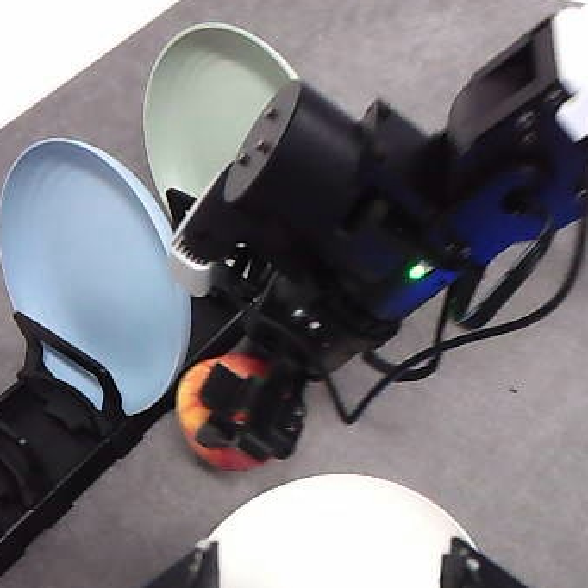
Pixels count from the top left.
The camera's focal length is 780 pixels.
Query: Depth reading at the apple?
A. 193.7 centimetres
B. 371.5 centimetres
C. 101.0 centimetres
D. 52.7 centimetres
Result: D. 52.7 centimetres
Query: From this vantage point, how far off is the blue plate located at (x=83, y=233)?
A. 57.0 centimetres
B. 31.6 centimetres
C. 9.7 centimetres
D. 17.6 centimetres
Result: A. 57.0 centimetres
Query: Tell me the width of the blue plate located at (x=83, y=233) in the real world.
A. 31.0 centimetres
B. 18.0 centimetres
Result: B. 18.0 centimetres
